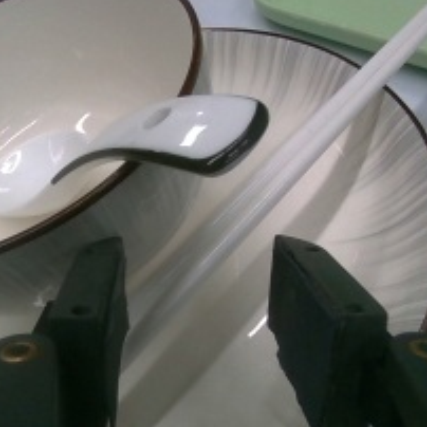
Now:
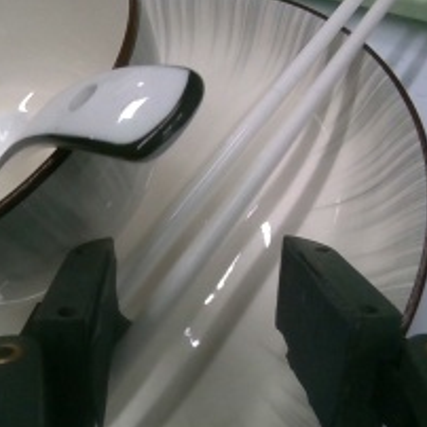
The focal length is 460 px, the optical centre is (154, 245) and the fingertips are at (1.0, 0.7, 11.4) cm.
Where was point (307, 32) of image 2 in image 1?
[341, 79]
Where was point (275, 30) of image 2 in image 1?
[311, 74]
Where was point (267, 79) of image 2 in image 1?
[300, 117]
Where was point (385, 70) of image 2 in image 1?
[412, 119]
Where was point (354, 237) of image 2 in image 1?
[371, 271]
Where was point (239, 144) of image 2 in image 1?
[269, 175]
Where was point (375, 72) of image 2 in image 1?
[402, 120]
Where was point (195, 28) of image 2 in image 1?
[236, 67]
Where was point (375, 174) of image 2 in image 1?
[395, 214]
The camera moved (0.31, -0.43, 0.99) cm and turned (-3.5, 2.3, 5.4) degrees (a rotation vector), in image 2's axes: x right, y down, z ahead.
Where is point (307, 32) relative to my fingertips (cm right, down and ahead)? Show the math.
In image 1: (341, 79)
Lens distortion: small
Corrected for the turn = (341, 79) rotated by (3.5, -2.3, -5.4) degrees = (306, 33)
Shift in x = 306 − 307 = -1 px, too small to triangulate
Estimated depth ≈ 14.6 cm
Right of the camera = (x − centre x) × depth / focal length = (307 − 154) × 14.6 / 460 = 4.9 cm
Down from the camera = (y − centre y) × depth / focal length = (32 − 245) × 14.6 / 460 = -6.8 cm
From the fingertips = (right, down, depth) − fingertips = (4.9, -6.8, 14.6) − (1.0, 0.7, 11.4) = (3.9, -7.5, 3.2) cm
Between the fingers? no
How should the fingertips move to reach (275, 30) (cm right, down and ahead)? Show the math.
In image 1: (311, 74)
Lens distortion: small
Corrected for the turn = (311, 74) rotated by (3.5, -2.3, -5.4) degrees = (276, 30)
Shift in x = 276 − 275 = 1 px, too small to triangulate
Estimated depth ≈ 15.4 cm
Right of the camera = (x − centre x) × depth / focal length = (275 − 154) × 15.4 / 460 = 4.1 cm
Down from the camera = (y − centre y) × depth / focal length = (30 − 245) × 15.4 / 460 = -7.2 cm
From the fingertips = (right, down, depth) − fingertips = (4.1, -7.2, 15.4) − (1.0, 0.7, 11.4) = (3.1, -7.9, 4.0) cm
Between the fingers? no
